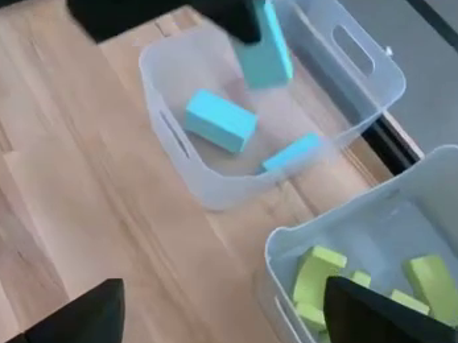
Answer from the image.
the lime green block near (432, 281) forward separation from the jaw tips along the gripper's pointing direction	22.0 cm
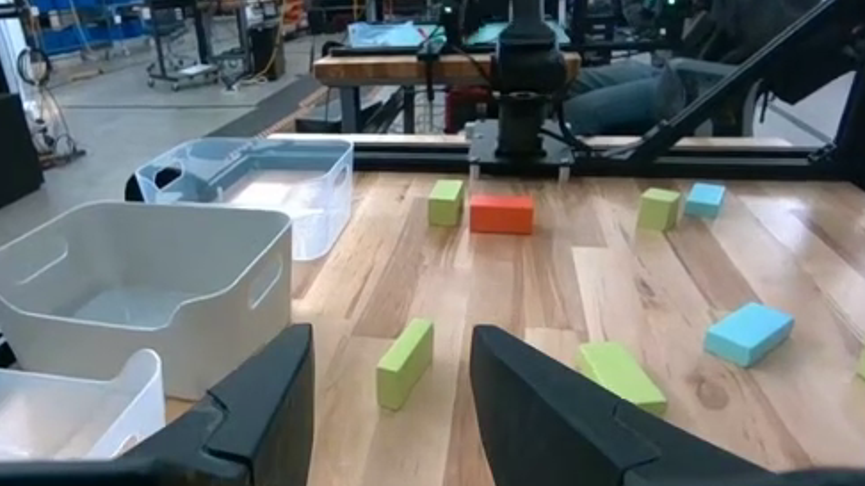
the light blue block near (755, 328) forward separation from the jaw tips along the gripper's pointing direction	24.0 cm
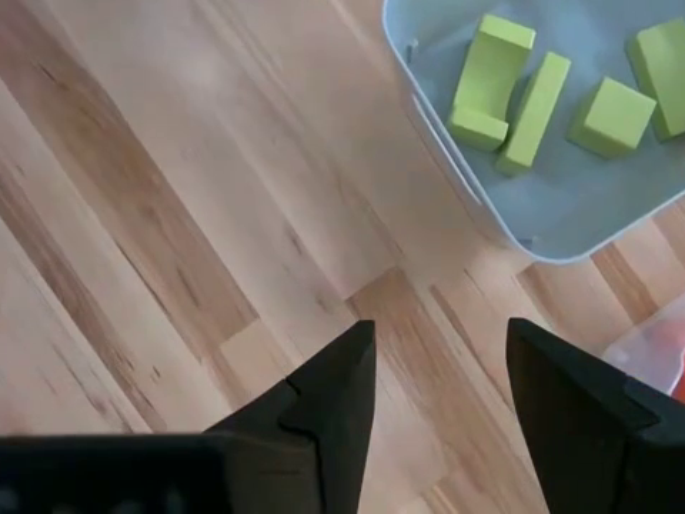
the small lime green cube near (610, 126) forward separation from the jaw tips along the gripper's pointing direction	15.3 cm
